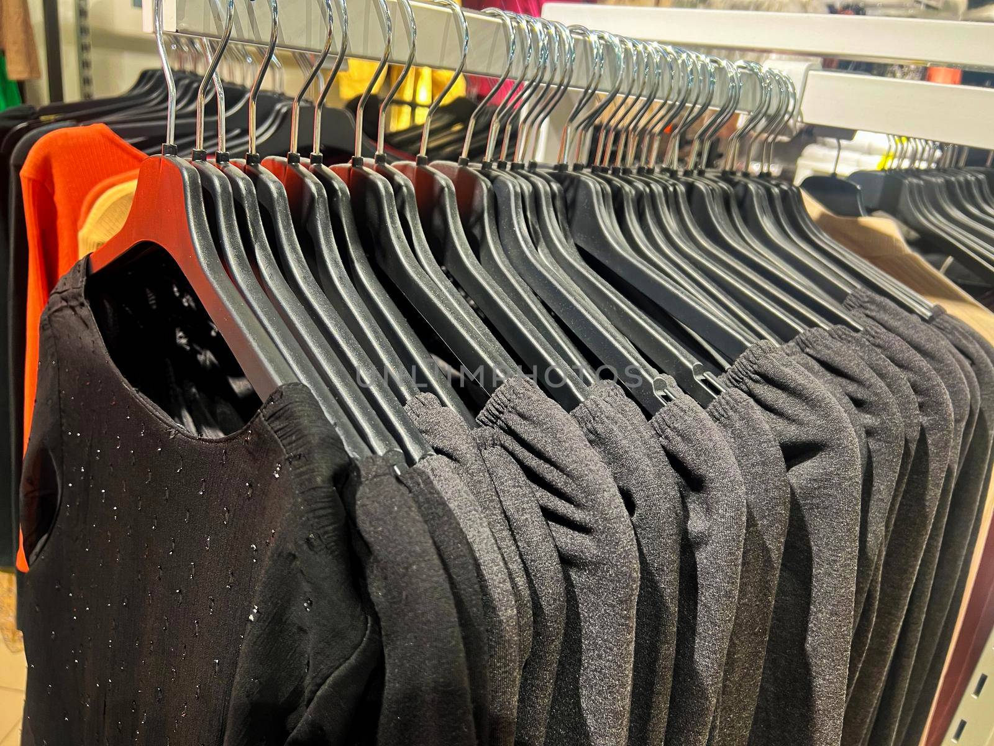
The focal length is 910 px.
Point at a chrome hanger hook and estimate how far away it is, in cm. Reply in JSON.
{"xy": [499, 82], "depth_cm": 72.6}
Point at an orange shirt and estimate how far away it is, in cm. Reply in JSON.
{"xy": [59, 220], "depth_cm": 83.3}
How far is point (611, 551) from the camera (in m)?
0.489
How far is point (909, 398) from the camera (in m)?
0.644
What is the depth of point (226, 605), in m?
0.522
